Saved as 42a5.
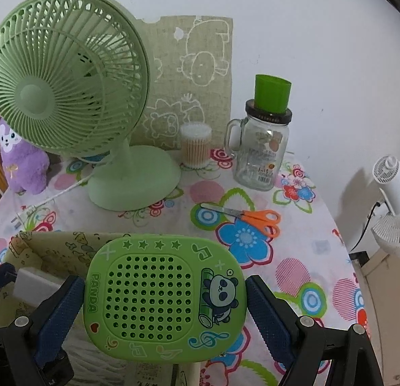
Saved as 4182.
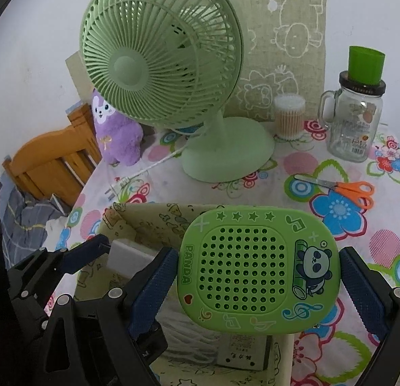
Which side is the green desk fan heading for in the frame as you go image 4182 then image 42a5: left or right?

left

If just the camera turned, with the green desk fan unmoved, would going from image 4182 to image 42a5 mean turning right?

yes

